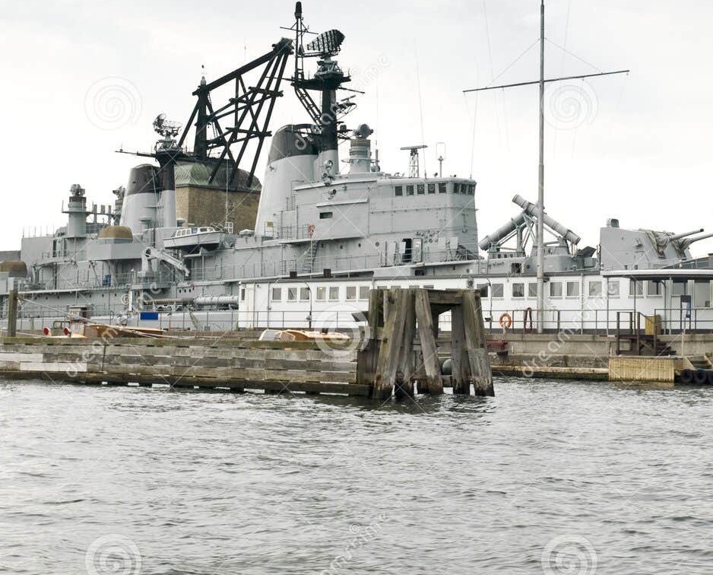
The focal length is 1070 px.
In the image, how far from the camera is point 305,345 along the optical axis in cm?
3379

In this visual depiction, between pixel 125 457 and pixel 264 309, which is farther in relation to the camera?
pixel 264 309

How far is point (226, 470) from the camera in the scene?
18.4m

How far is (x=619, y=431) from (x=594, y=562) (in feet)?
43.2

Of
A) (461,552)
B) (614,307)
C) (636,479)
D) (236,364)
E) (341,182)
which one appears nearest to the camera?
(461,552)

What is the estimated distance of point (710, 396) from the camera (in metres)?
35.2

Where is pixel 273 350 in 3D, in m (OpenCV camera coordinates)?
(-2.62, 1.98, 34.62)

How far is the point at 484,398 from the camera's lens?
32979 millimetres

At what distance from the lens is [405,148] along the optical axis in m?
55.4

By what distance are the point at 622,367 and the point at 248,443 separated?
22.6 metres

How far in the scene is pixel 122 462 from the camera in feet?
63.5

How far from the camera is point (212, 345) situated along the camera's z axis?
37093 mm

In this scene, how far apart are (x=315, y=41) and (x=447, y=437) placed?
158ft

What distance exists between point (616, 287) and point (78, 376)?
2285 centimetres

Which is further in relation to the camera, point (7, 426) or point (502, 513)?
point (7, 426)

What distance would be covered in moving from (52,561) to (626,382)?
31629 millimetres

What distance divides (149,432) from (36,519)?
32.2 ft

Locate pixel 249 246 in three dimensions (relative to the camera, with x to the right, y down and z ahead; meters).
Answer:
(-6.20, -2.40, 63.34)

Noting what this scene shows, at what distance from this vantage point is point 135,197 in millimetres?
77757

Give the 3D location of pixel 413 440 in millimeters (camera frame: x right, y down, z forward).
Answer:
(1206, 3188, 22462)

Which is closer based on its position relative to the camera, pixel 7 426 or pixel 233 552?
pixel 233 552

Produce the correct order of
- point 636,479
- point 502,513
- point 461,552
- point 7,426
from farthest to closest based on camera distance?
point 7,426
point 636,479
point 502,513
point 461,552

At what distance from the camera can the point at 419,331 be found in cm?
3222
